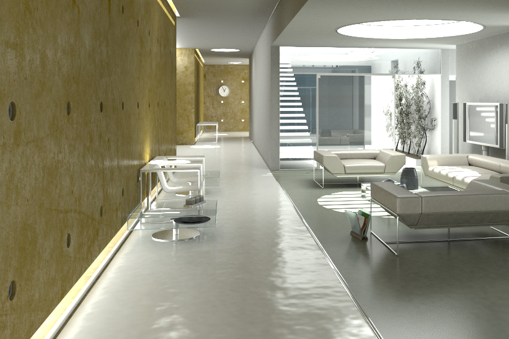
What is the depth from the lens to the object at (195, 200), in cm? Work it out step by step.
Edges: (183, 206), (204, 200)
Physical size across the view ≈ 24.9 cm
Apparent size = √((204 − 183)² + (206 − 200)²) = 22 px
Focal length ≈ 550 px
Depth = focal length × physical size / apparent size = 550 × 24.9 / 22 = 622.5 cm
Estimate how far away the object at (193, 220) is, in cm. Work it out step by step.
Edges: (172, 221), (210, 219)
Physical size across the view ≈ 41.4 cm
Apparent size = √((210 − 172)² + (221 − 219)²) = 38 px
Depth = focal length × physical size / apparent size = 550 × 41.4 / 38 = 599.2 cm
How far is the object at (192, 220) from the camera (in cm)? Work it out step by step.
Edges: (180, 220), (206, 219)
Physical size across the view ≈ 28.5 cm
Apparent size = √((206 − 180)² + (220 − 219)²) = 26 px
Depth = focal length × physical size / apparent size = 550 × 28.5 / 26 = 602.9 cm
